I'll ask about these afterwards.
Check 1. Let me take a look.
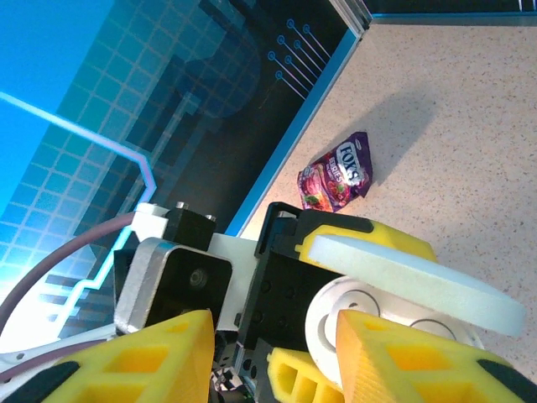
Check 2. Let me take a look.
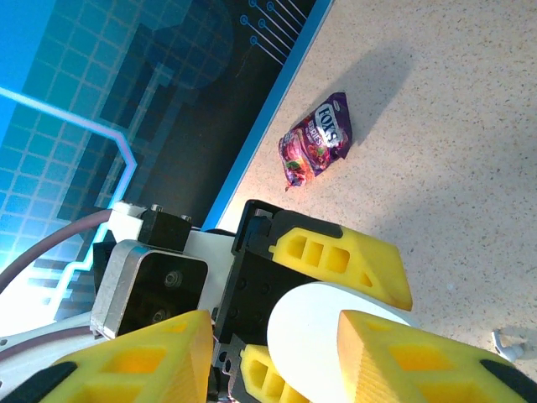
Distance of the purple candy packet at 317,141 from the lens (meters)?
Around 0.55 m
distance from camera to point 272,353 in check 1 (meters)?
Around 0.15 m
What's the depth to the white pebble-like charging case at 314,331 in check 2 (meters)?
Around 0.12 m
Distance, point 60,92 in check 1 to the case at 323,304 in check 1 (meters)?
Around 0.56 m
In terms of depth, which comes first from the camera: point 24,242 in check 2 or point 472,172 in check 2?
Point 472,172 in check 2
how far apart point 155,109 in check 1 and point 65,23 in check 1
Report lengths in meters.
Around 0.18 m
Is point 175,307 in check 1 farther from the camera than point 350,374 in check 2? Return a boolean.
True
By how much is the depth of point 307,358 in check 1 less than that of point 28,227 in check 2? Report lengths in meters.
0.44 m
